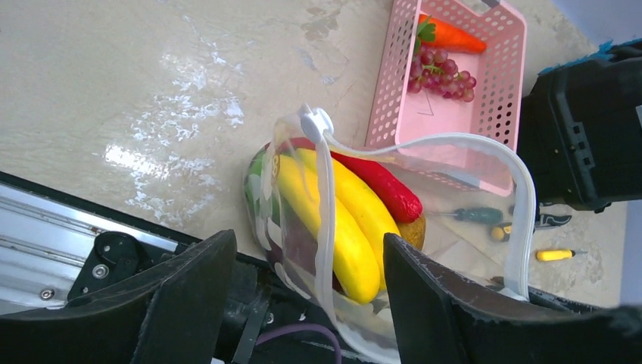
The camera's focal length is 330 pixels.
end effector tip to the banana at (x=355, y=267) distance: 0.127 m
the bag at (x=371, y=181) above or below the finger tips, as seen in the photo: above
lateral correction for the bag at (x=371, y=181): right
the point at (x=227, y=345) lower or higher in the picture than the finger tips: lower
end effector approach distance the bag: 0.118 m
